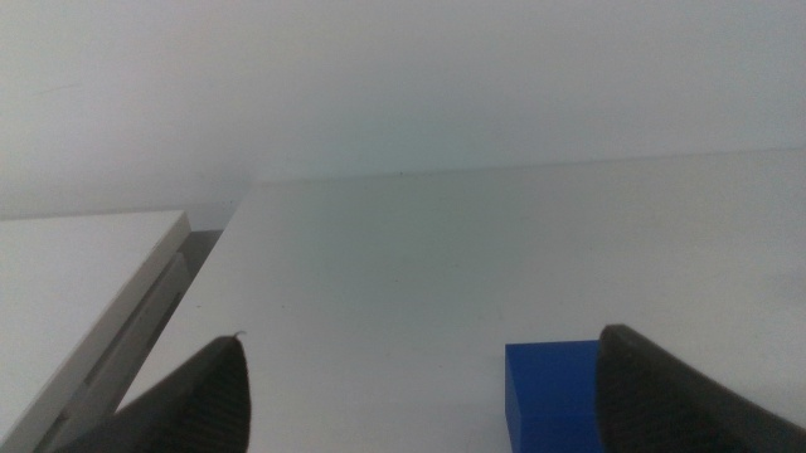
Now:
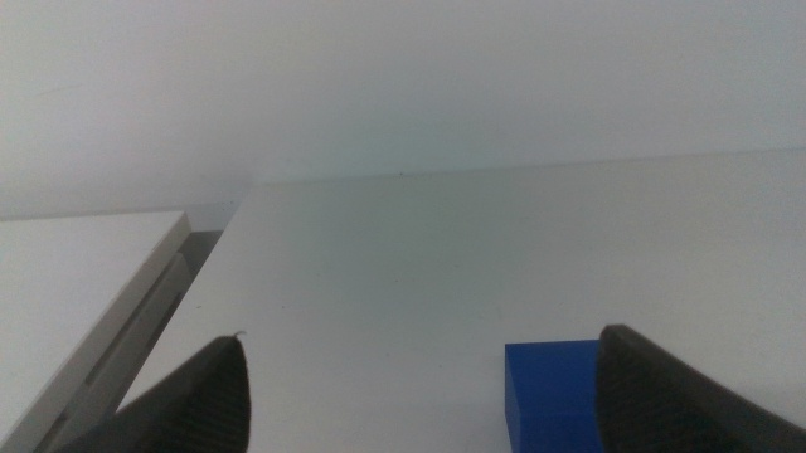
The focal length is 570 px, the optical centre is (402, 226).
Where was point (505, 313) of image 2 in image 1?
[505, 313]
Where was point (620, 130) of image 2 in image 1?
[620, 129]
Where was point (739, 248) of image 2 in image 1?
[740, 248]
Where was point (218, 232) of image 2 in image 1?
[218, 231]
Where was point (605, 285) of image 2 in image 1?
[605, 284]
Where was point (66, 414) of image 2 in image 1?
[65, 414]
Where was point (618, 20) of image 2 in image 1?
[619, 19]
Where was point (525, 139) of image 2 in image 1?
[526, 138]
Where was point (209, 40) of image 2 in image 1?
[209, 39]
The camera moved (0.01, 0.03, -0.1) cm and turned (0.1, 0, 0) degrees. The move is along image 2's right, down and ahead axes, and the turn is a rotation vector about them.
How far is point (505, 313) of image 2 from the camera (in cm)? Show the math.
Same point in image 1: (505, 313)
Lens distortion: small
With the camera's turn undone = (505, 313) rotated by (-0.1, 0, 0) degrees = (505, 314)
Parallax in y = 314 - 313 = 1 px, too small to triangulate
Estimated depth ≈ 40.8 cm
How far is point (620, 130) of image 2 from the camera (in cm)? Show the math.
Same point in image 1: (620, 129)
Lens distortion: small
With the camera's turn undone = (620, 129) rotated by (-0.1, 0, 0) degrees = (620, 130)
Parallax in x = 620 - 620 = 0 px, too small to triangulate
Estimated depth ≈ 60.1 cm
